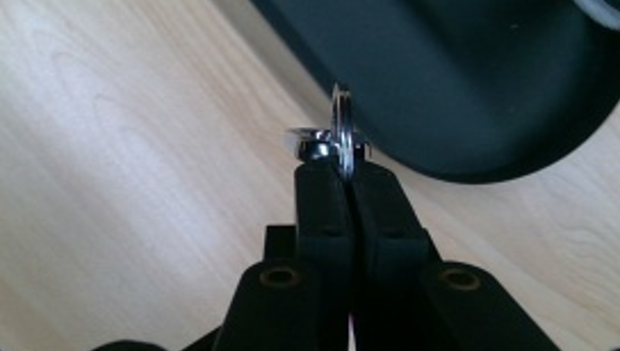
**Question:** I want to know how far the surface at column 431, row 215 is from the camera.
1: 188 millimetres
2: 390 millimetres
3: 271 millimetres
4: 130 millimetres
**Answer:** 3: 271 millimetres

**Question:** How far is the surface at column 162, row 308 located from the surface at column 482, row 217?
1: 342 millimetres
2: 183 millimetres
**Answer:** 2: 183 millimetres

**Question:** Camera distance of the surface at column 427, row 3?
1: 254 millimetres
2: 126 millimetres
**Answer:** 1: 254 millimetres

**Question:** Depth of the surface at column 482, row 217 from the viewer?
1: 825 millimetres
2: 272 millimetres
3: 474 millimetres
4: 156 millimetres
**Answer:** 2: 272 millimetres

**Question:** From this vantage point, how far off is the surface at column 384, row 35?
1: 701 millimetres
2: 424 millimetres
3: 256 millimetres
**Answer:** 3: 256 millimetres

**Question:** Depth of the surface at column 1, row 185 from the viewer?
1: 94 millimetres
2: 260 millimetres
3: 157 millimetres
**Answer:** 2: 260 millimetres

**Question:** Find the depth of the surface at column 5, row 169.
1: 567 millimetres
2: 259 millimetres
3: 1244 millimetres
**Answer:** 2: 259 millimetres

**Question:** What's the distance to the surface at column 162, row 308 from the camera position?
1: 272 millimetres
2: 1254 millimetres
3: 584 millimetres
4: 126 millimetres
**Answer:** 1: 272 millimetres

